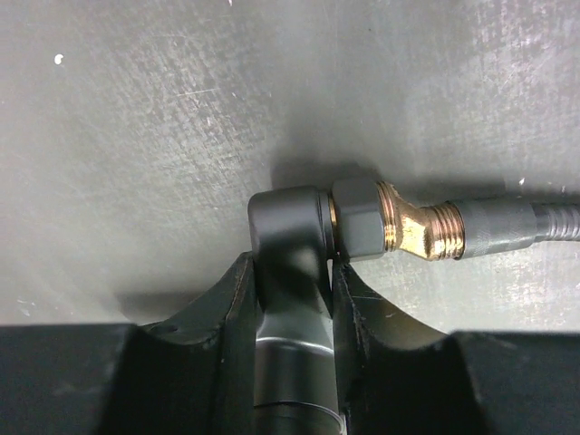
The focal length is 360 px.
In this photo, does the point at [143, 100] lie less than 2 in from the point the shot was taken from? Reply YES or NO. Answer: NO
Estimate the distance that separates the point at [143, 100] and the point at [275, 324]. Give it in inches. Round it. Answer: 4 in
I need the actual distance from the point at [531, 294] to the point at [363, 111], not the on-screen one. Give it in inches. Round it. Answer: 5 in
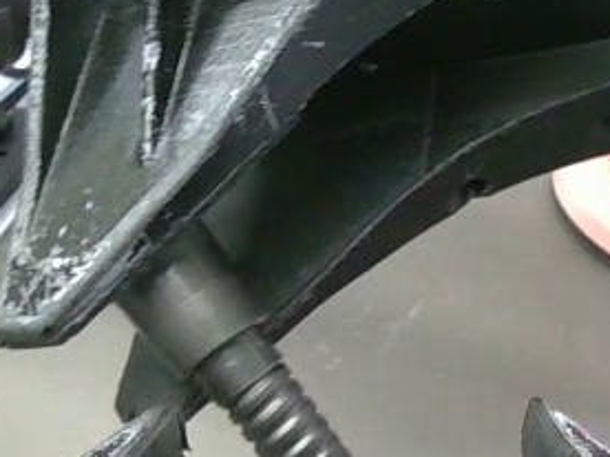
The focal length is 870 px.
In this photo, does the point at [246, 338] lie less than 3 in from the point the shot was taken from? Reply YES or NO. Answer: NO
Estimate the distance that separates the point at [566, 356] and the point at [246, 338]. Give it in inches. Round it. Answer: 14 in
